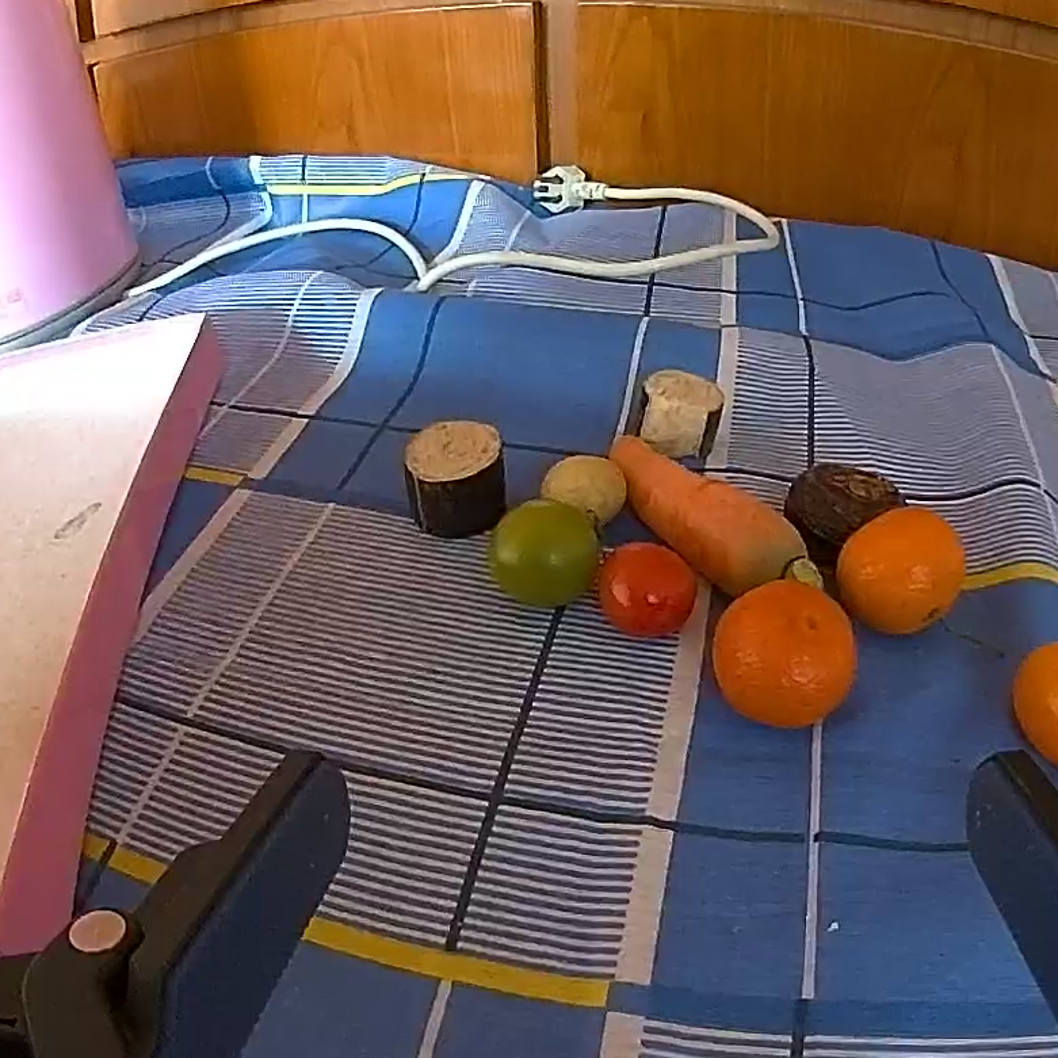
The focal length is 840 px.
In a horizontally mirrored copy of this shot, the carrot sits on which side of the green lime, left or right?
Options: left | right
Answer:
left
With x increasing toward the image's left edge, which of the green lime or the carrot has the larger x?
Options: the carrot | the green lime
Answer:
the green lime
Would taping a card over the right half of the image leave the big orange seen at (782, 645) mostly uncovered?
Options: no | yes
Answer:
no
